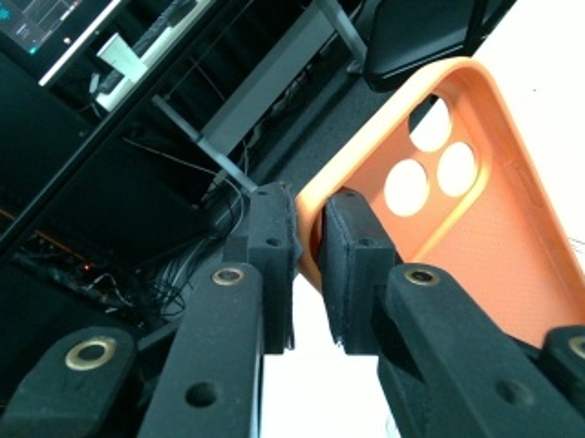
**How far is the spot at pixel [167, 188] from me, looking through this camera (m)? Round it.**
I'd estimate 1.51 meters.

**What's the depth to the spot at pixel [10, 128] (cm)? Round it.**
Somewhere near 126 centimeters.

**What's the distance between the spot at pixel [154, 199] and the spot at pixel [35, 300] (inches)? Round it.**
Around 22 inches.

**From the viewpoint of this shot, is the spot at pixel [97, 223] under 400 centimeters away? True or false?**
True

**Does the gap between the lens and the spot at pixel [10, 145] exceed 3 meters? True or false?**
False

